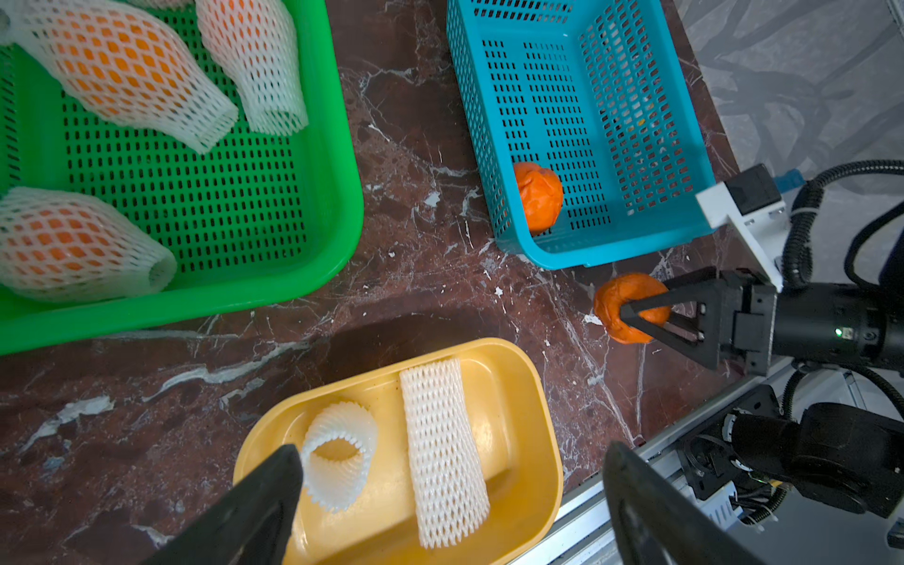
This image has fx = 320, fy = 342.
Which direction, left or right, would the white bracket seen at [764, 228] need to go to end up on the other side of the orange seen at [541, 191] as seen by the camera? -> left
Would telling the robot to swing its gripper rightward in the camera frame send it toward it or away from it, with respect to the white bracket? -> toward it
